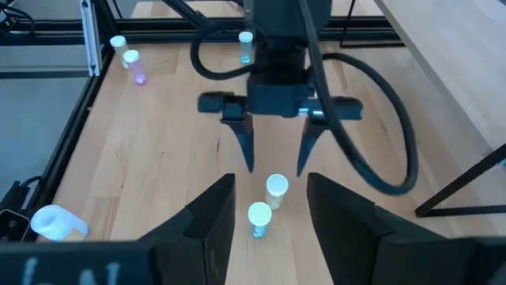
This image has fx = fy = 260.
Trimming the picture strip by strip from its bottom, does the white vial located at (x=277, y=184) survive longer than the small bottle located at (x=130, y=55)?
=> No.
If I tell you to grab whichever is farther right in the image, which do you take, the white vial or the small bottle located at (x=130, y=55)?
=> The white vial.
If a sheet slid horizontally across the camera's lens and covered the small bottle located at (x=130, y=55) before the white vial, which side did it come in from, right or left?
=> Left.
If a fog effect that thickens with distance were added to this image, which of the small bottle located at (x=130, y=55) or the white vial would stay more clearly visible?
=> The white vial.
